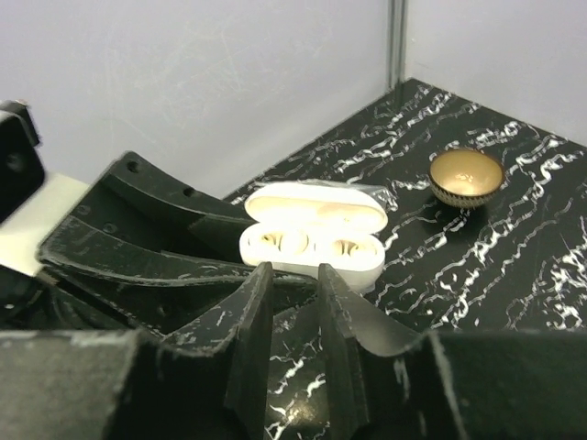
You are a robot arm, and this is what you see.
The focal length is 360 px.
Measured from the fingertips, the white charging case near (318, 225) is 2.8 centimeters away.
